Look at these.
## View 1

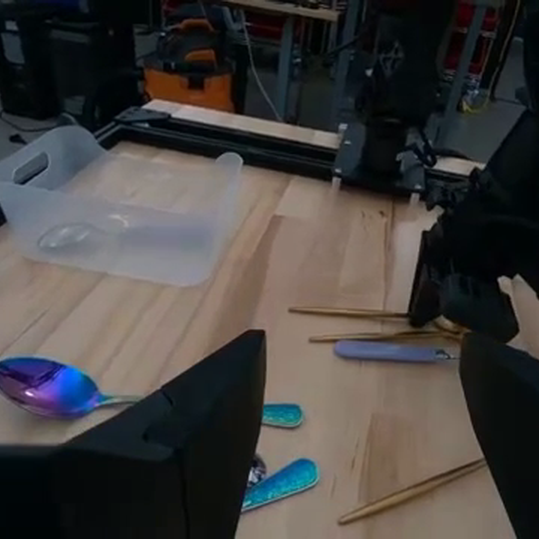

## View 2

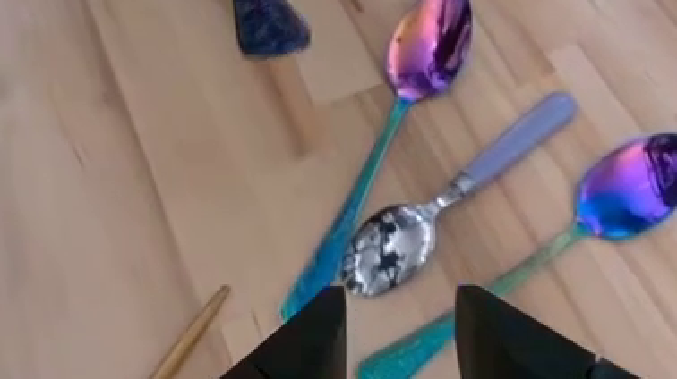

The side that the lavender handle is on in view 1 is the right.
